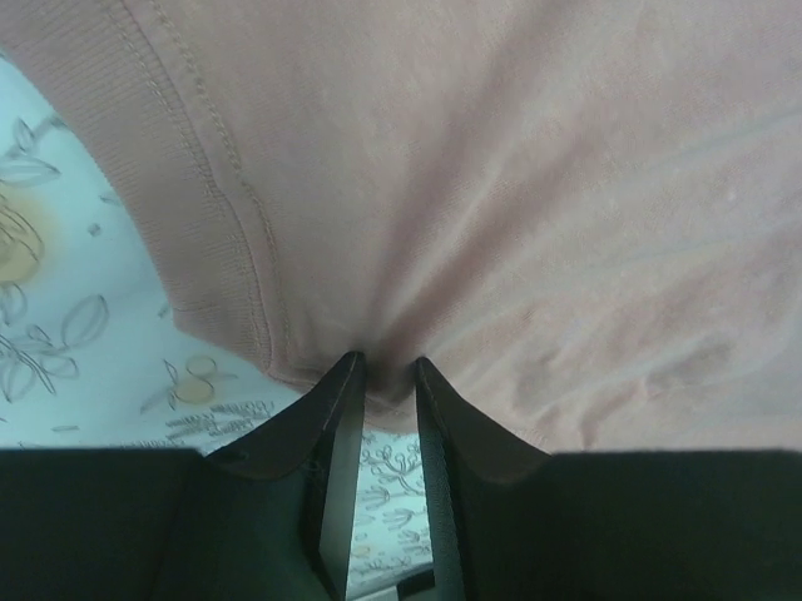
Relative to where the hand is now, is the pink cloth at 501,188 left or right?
Right

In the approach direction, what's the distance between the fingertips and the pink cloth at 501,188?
1.9 cm

